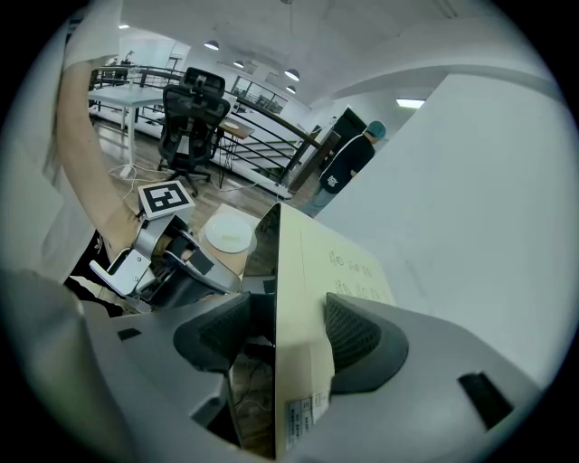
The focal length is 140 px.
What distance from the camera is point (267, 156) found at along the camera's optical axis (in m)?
2.19

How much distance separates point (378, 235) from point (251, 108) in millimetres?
2038

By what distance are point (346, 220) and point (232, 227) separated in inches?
25.41

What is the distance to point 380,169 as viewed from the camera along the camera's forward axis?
0.67 m

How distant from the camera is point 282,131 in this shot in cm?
176.0

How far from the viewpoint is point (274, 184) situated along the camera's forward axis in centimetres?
227.2

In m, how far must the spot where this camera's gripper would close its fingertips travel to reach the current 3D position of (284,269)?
0.02

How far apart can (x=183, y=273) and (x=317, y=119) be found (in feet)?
17.54

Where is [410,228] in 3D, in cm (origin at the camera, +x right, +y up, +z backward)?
(47.6, -0.3, -43.1)

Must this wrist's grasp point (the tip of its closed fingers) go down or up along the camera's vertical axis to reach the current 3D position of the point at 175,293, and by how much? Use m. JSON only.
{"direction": "down", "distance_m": 0.026}

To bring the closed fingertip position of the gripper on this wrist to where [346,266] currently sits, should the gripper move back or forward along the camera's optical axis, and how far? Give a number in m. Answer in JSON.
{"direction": "forward", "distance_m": 0.040}

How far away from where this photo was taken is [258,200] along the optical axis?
1908 mm

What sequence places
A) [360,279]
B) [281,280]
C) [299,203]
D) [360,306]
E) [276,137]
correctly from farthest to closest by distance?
1. [299,203]
2. [276,137]
3. [360,279]
4. [281,280]
5. [360,306]

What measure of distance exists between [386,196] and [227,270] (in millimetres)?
729

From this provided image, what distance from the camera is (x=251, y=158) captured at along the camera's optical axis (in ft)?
7.57

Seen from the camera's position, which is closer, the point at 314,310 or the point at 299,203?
the point at 314,310

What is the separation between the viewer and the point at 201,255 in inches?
5.45

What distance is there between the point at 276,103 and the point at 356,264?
6.07 m

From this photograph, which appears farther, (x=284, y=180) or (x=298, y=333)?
(x=284, y=180)

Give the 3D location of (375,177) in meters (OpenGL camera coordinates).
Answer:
(0.500, 0.288, -0.681)

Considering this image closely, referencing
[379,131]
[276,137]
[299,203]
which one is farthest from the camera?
[299,203]

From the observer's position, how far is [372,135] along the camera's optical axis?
3.477ft

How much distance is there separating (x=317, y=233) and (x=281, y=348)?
0.12 meters

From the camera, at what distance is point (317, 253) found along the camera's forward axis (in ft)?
0.44

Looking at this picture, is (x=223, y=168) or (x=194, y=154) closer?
(x=194, y=154)

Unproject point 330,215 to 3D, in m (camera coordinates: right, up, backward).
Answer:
(0.297, 0.085, -0.945)

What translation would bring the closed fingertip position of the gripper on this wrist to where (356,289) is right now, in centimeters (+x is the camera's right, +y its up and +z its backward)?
(8.2, -1.6, -2.8)
